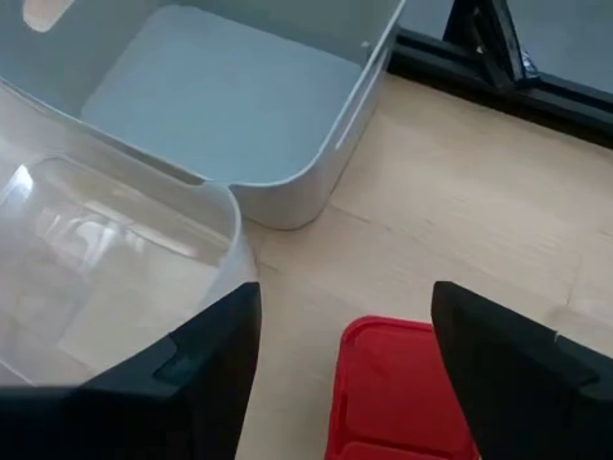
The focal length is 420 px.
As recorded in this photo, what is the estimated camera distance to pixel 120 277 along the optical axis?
0.240 metres

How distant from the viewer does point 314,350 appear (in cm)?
21.8

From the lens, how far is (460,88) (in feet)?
0.844

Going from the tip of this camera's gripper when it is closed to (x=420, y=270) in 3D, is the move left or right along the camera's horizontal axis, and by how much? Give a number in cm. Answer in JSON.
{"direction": "right", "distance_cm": 5.2}

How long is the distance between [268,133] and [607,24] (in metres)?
0.218

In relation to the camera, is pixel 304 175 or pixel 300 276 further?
pixel 300 276

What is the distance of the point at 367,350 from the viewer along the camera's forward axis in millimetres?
143

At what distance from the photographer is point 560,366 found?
0.211ft

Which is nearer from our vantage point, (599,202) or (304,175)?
(304,175)

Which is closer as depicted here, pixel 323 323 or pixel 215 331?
pixel 215 331

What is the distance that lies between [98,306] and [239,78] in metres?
0.167

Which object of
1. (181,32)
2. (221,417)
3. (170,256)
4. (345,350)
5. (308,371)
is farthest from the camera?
(181,32)

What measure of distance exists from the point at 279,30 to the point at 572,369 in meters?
0.272

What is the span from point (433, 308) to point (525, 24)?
23.6cm

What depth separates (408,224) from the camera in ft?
0.771

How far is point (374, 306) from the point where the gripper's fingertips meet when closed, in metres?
0.118

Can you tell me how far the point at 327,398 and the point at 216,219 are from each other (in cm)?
11.8

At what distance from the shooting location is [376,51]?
0.177 metres

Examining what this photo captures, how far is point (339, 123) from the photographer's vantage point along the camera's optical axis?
0.172 m

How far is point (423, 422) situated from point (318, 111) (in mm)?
190

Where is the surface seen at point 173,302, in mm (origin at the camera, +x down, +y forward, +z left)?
(41, 233, 75)

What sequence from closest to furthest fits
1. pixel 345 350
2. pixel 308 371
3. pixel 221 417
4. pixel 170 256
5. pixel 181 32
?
1. pixel 221 417
2. pixel 345 350
3. pixel 308 371
4. pixel 170 256
5. pixel 181 32

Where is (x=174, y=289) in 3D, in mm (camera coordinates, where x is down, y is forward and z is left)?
(34, 235, 75)

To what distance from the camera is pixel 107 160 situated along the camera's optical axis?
10.35 inches

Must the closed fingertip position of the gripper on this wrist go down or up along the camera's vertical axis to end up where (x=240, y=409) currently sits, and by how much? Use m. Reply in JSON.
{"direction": "down", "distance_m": 0.018}

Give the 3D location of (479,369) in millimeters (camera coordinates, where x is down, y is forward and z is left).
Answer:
(28, 83, -35)

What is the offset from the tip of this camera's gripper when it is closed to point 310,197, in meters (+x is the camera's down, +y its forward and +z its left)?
(-0.035, 0.091, 0.008)
